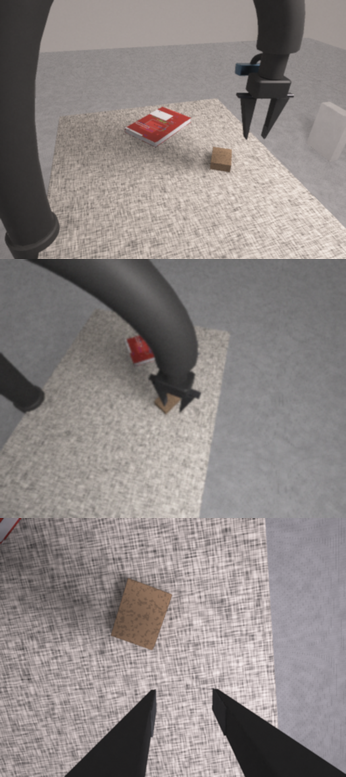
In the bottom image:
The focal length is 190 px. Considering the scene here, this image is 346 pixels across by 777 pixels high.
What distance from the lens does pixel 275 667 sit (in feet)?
3.835

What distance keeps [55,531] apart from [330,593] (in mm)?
1375

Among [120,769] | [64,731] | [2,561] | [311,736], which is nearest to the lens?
[120,769]

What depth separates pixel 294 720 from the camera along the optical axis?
4.044ft

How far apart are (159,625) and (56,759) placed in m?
0.255

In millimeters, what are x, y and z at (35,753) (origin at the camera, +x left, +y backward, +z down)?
(201, -274, 156)

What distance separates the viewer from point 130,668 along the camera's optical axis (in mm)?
249

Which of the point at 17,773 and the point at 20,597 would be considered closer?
the point at 20,597

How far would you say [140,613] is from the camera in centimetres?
21.2

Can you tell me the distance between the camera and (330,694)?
3.927 ft

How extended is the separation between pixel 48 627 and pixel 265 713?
1.020 feet

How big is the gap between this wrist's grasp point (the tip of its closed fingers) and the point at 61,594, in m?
0.205

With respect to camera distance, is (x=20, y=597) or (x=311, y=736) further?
(x=311, y=736)

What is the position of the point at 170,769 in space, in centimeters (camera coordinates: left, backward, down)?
(0.3, -27.6, 18.1)

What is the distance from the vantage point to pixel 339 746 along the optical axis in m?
1.262

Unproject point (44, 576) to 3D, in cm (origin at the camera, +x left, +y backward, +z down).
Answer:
(15.7, -22.9, -8.7)

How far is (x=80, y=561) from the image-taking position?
0.226 meters

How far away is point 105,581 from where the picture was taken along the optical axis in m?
0.230

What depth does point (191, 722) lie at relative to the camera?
0.262 meters

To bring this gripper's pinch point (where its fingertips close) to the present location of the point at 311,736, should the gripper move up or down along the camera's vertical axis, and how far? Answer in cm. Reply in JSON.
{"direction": "down", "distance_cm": 56.2}

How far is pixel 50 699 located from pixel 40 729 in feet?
0.162

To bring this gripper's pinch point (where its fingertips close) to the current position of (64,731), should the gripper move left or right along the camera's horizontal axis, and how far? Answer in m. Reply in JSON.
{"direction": "left", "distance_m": 0.163}

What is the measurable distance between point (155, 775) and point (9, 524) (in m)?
0.375

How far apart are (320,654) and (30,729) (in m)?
1.420

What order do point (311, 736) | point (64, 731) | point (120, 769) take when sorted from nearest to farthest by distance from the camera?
point (120, 769)
point (64, 731)
point (311, 736)

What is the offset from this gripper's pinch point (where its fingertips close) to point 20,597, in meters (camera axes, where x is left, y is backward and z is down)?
(0.199, -0.103, -0.098)
